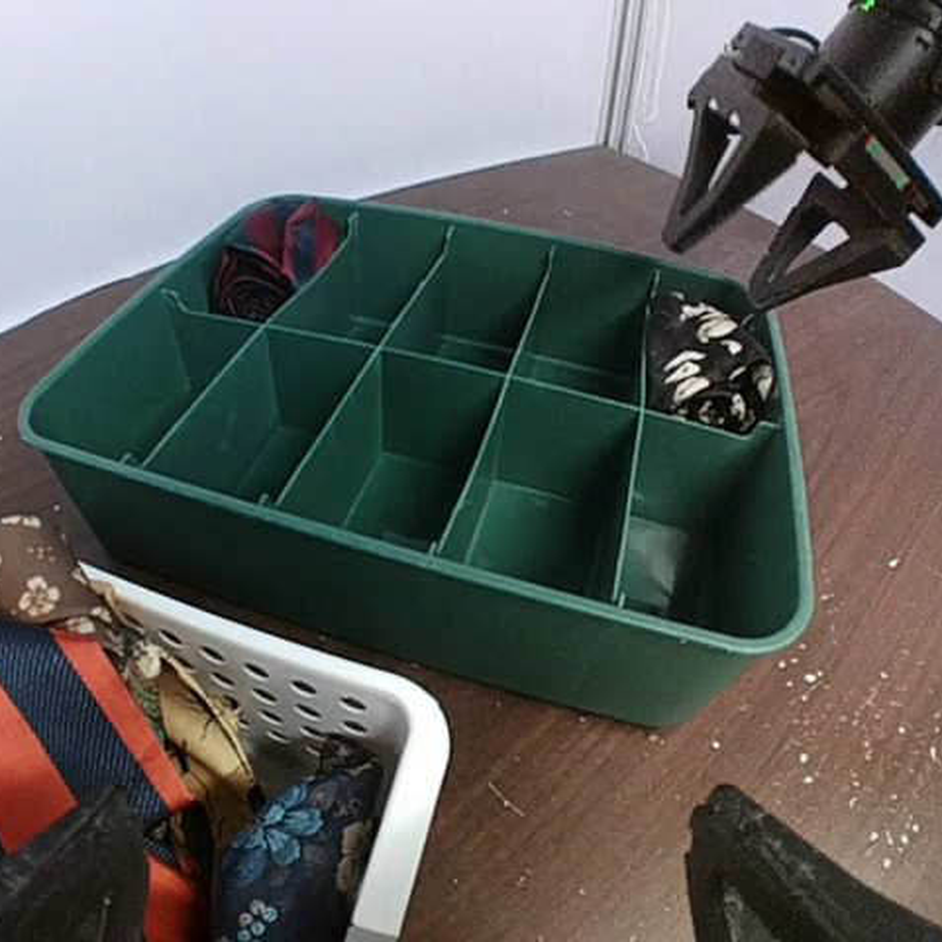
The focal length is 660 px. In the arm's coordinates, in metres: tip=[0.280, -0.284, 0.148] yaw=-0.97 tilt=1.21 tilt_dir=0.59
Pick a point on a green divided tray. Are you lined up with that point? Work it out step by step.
Green divided tray: at (422, 470)
Spot straight below the gripper: (412, 891)
Offset right in the image ~ 0.005 m
Offset up in the image ~ 0.215 m
Image right, in the arm's axes = (cos(yaw), sin(yaw)) = (cos(-0.97), sin(-0.97)) = (0.565, -0.825)
Image up, in the arm's axes = (-sin(yaw), cos(yaw)) = (0.825, 0.565)
Move = offset right * image right + offset up * image up = 0.005 * (0.565, -0.825) + 0.215 * (0.825, 0.565) = (0.180, 0.117) m
New position = tip + move = (0.280, -0.284) + (0.180, 0.117) = (0.460, -0.167) m
Length of the move = sqrt(0.180**2 + 0.117**2) = 0.215 m
Lined up (within 0.02 m)? 0.215 >= 0.02, so no
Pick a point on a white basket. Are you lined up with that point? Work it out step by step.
White basket: at (297, 691)
Spot straight below the gripper: (412, 891)
Offset right in the image ~ -0.033 m
Offset up in the image ~ 0.059 m
Image right, in the arm's axes = (cos(yaw), sin(yaw)) = (cos(-0.97), sin(-0.97)) = (0.565, -0.825)
Image up, in the arm's axes = (-sin(yaw), cos(yaw)) = (0.825, 0.565)
Move = offset right * image right + offset up * image up = -0.033 * (0.565, -0.825) + 0.059 * (0.825, 0.565) = (0.030, 0.061) m
New position = tip + move = (0.280, -0.284) + (0.030, 0.061) = (0.310, -0.223) m
Length of the move = sqrt(0.030**2 + 0.061**2) = 0.068 m
Lined up (within 0.02 m)? 0.068 >= 0.02, so no
